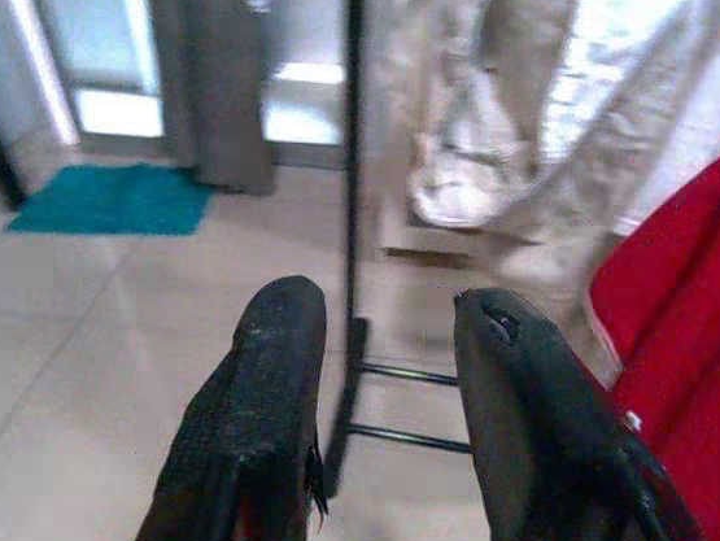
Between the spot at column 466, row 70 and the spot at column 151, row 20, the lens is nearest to the spot at column 466, row 70.
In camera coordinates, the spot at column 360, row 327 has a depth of 105.1 cm.
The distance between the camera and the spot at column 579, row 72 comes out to 42.9 cm.
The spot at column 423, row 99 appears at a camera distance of 62.9 cm.
